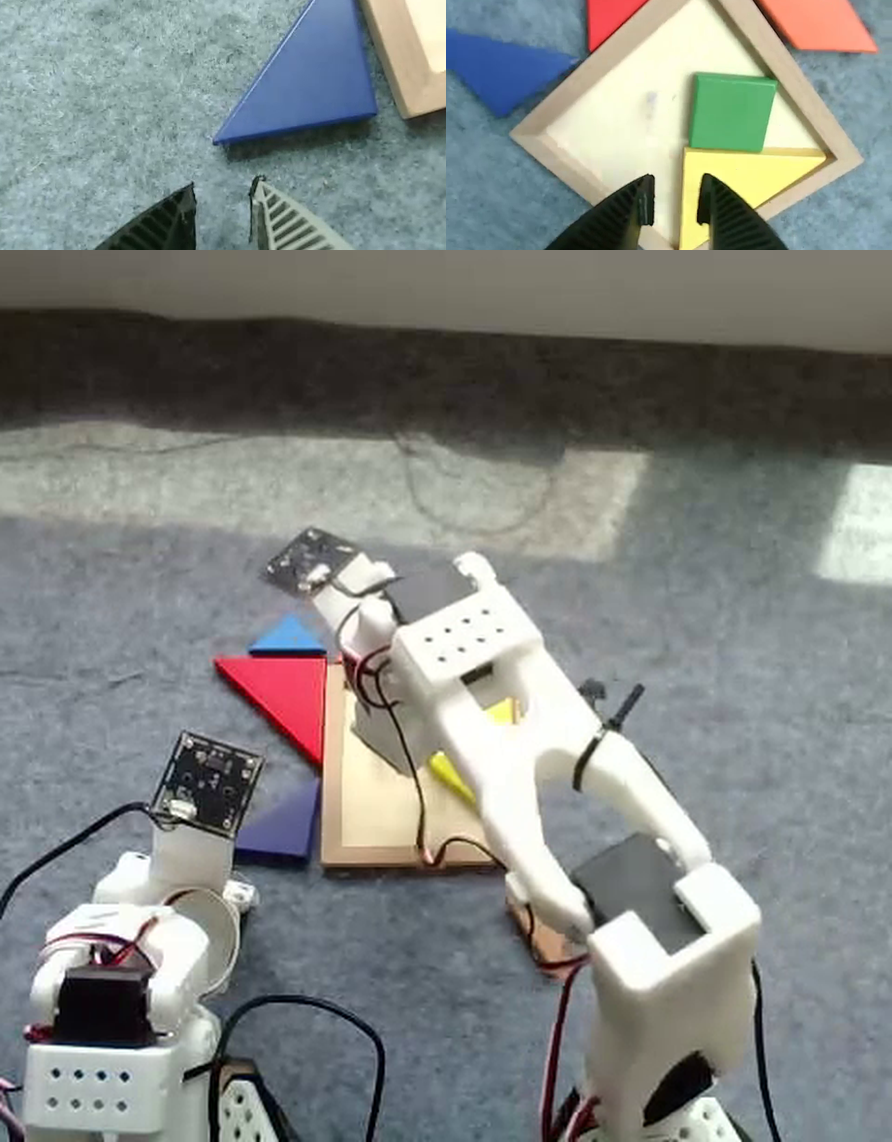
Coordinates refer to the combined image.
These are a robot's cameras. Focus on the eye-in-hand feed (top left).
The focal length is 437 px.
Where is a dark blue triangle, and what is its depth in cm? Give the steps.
Location: (311, 76)
Opposite edges: (277, 50), (371, 116)
Apparent span = √((371 − 277)² + (116 − 50)²) = 115 px
Actual span ≈ 3.3 cm
Distance from the camera = focal length × actual span / apparent span = 437 × 3.3 / 115 = 12.5 cm
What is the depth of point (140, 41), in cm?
14.4
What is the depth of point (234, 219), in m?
0.135
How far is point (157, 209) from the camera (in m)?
0.114
